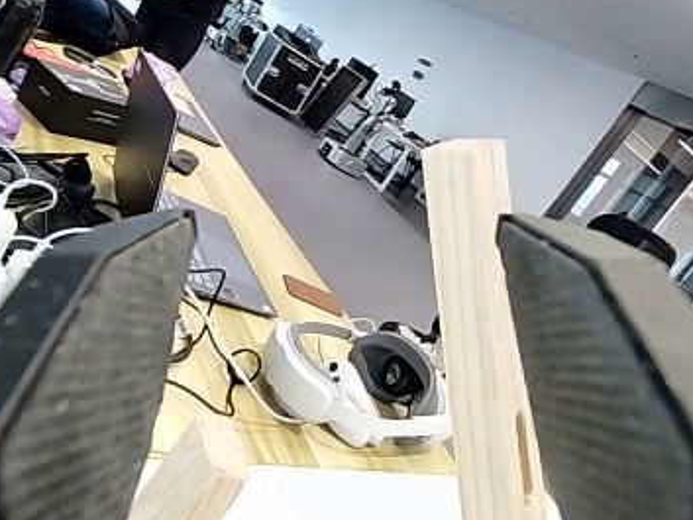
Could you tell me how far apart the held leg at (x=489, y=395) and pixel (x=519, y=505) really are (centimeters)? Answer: approx. 3.5 centimeters
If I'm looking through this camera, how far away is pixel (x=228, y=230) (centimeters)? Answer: approx. 117.3 centimeters
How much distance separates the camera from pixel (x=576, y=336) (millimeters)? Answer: approx. 75 millimeters
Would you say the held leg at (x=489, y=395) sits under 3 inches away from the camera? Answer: no
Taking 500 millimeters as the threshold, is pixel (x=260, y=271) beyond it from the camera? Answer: yes
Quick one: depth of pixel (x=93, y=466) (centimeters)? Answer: approx. 7.0 centimeters
